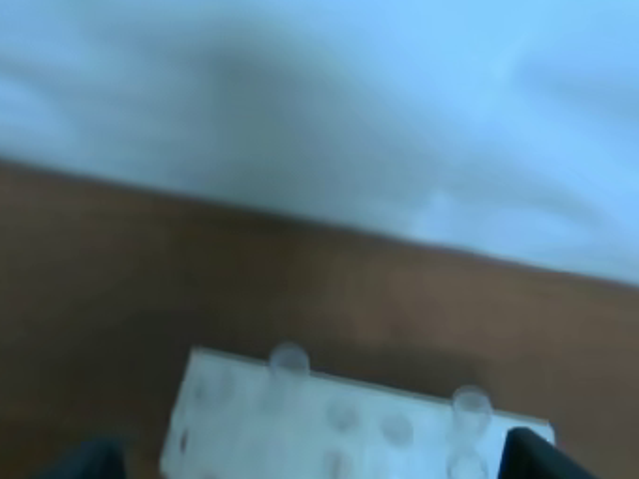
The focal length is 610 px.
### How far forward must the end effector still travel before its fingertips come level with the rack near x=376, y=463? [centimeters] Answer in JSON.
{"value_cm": 13.2}

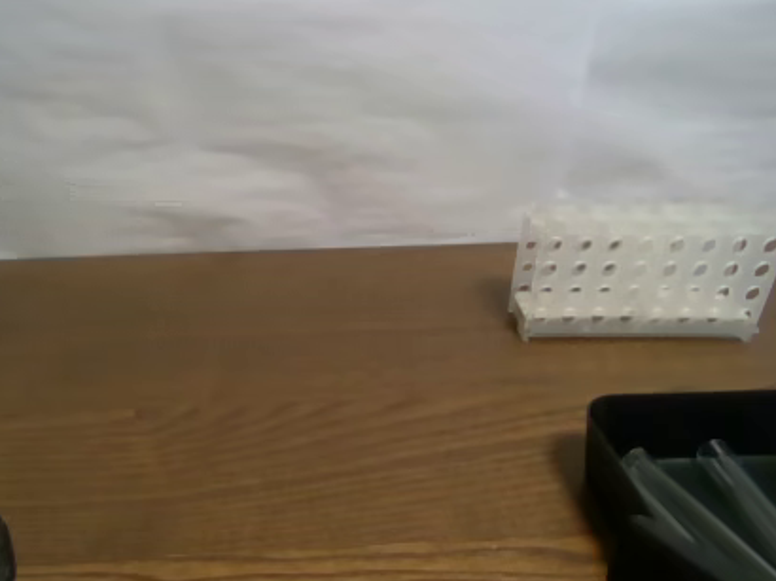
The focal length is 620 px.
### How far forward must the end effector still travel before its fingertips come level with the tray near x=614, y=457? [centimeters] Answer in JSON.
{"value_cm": 18.9}

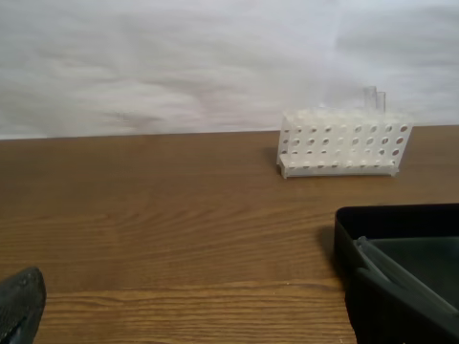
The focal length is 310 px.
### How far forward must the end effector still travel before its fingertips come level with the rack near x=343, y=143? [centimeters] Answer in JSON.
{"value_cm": 37.2}

